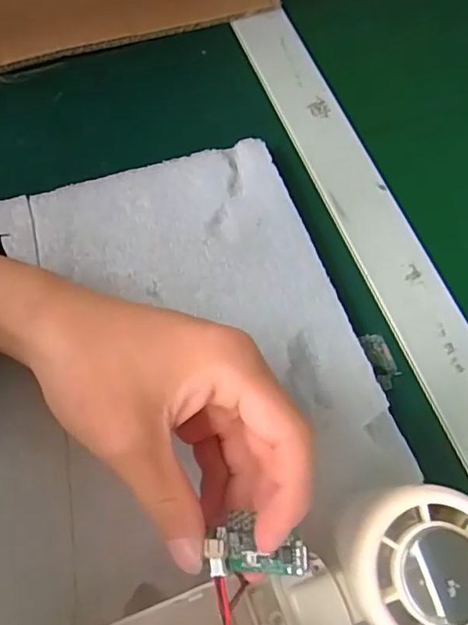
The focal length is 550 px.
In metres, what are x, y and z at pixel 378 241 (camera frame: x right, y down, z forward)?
(0.081, -0.042, 0.316)

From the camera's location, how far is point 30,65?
0.330 meters

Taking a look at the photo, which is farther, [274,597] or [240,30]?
[240,30]

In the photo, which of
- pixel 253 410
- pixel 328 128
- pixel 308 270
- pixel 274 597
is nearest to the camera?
pixel 253 410

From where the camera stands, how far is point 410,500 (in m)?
0.205

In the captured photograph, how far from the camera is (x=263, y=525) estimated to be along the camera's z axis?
7.55 inches

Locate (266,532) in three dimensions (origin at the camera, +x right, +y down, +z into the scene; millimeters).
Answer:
(10, 73, 191)

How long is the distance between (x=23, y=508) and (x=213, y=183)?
0.628 ft

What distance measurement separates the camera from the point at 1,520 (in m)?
0.239

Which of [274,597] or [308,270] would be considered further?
[308,270]

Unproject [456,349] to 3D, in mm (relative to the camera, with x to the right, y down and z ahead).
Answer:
(116, 18, 300)

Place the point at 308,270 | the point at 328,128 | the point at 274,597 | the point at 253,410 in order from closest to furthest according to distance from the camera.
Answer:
the point at 253,410
the point at 274,597
the point at 308,270
the point at 328,128

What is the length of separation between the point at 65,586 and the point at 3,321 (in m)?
0.116

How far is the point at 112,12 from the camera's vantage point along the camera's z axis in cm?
35.2

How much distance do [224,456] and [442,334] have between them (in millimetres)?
143

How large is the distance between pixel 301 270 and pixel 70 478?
15.3 cm

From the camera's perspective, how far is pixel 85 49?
1.121 feet

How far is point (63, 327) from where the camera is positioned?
203 millimetres

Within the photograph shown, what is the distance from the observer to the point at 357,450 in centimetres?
26.6

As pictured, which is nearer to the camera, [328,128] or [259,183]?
[259,183]

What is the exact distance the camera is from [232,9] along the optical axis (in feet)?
1.202

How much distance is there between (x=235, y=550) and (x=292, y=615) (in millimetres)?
32

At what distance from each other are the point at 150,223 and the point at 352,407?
0.458ft
